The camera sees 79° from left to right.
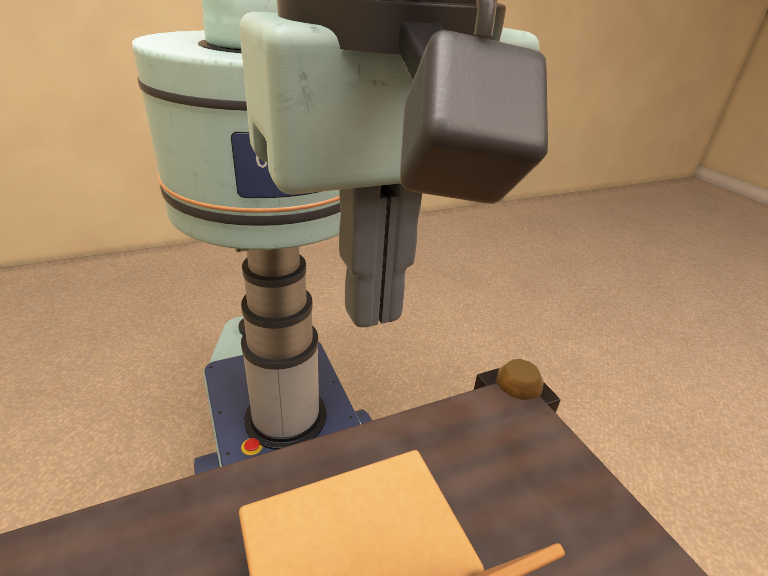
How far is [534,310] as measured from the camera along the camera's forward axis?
6.621ft

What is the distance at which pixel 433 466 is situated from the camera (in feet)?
1.37

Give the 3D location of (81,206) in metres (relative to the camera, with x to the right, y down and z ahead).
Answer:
(-1.314, -0.354, 2.040)

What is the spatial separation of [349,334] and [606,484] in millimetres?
1430

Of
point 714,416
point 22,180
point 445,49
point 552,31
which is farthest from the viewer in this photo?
point 552,31

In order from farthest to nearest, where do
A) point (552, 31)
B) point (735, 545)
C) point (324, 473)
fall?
point (552, 31)
point (735, 545)
point (324, 473)

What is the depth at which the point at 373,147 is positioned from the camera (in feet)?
0.47

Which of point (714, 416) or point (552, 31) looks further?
point (552, 31)

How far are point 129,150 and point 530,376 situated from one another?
2.06 meters

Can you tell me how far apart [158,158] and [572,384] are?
1.48 meters

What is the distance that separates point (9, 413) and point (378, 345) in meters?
1.17

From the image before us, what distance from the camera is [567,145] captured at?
299.4cm

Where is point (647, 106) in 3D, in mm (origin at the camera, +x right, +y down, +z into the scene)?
(1739, -1198, 3099)

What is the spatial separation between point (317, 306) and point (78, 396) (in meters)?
0.87

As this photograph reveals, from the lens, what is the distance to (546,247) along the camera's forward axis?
2.52 metres

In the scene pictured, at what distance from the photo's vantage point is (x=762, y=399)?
164.8cm

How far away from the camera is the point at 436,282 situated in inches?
84.94

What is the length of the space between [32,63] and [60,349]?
1054mm

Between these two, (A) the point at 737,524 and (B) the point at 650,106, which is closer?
(A) the point at 737,524

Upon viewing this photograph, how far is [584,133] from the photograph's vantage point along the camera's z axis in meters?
3.00

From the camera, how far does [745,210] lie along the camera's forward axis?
10.348ft

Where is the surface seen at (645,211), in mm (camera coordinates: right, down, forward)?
(1687, -494, 3030)
